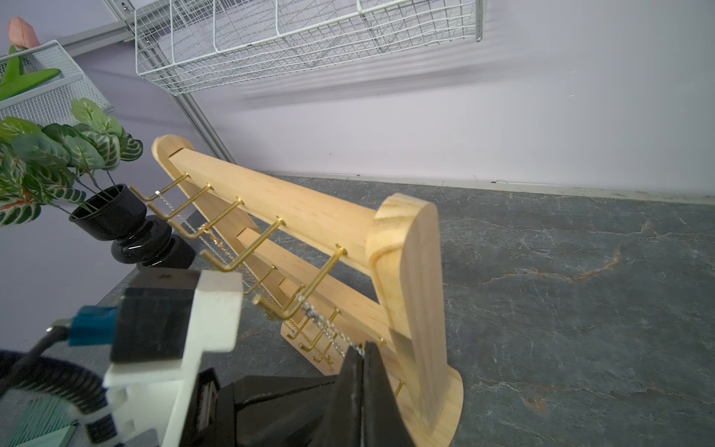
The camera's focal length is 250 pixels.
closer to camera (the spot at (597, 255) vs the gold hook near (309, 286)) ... the gold hook near (309, 286)
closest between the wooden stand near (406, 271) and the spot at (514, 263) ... the wooden stand near (406, 271)
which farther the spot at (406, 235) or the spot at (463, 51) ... the spot at (463, 51)
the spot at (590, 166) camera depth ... 39.6 cm
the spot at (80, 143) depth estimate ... 38.1 cm
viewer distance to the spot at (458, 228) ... 41.9 cm
